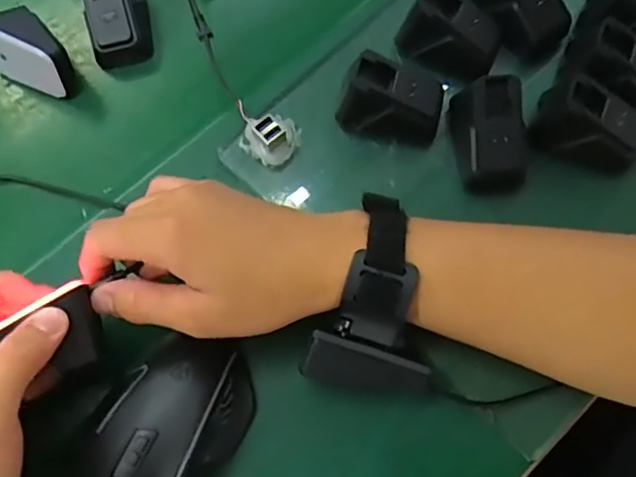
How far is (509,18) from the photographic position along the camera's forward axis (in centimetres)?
39.1

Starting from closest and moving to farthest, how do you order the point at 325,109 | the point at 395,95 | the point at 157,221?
the point at 157,221, the point at 395,95, the point at 325,109

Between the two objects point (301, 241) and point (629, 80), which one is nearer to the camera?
point (301, 241)

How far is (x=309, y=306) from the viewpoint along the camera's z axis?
0.306 meters

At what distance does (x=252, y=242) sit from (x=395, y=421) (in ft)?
0.441

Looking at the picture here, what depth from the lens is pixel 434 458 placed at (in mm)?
332

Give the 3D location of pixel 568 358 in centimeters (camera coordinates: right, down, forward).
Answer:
(13.7, 6.6, 31.4)

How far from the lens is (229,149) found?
1.288 feet

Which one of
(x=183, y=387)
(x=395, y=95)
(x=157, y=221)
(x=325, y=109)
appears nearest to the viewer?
(x=157, y=221)

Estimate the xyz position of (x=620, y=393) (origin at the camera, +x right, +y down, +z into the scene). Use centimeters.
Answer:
(16.3, 8.3, 30.9)

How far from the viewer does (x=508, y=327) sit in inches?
12.36

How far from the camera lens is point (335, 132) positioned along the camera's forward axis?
39.3 cm

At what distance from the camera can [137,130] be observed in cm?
42.5

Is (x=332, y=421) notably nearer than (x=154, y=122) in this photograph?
Yes

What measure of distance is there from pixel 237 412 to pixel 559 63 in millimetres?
318

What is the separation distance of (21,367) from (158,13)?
0.938 ft

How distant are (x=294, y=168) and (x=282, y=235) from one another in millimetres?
101

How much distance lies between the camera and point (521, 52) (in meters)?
0.402

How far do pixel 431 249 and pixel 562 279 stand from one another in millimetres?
72

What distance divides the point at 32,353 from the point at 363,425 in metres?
0.177

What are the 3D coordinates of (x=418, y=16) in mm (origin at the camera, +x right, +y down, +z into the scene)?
(65, -143, 372)

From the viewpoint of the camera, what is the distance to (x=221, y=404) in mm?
327

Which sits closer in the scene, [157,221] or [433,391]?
[157,221]
